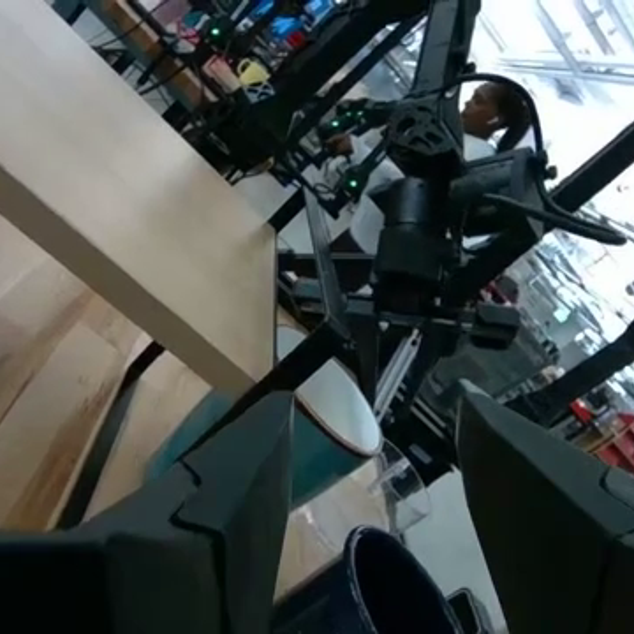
alignment move for the mug located at (335, 437)?
A) 0.010 m to the left / 0.107 m down
B) 0.010 m to the left / 0.107 m up
A)
How far ahead of the fingertips, along the gripper's axis, is the mug located at (335, 437)?
A) 0.115 m
B) 0.169 m
B)
